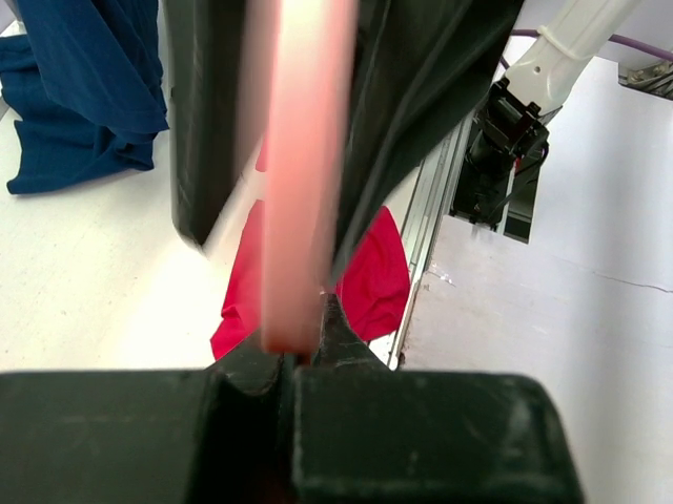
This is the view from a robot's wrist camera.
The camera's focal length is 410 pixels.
Distance of the surface at (604,473) from the lens? (in cm) Leave out the unit. -> 45.6
Is it the case that the surface at (67,116) lies farther from the camera than the surface at (288,185)? Answer yes or no. -> yes
How far from the surface at (604,473) is the surface at (538,334)? (in cm) Leave out the unit. -> 16.2
Distance from camera to the surface at (380,244): does it exceed 25 cm? Answer yes or no. -> yes
dist the surface at (67,116) to the surface at (288,185)? (in cm) Leave out the unit. -> 63.3
Camera distance of the surface at (651,198)? (in cm) Leave out the unit. -> 60.6
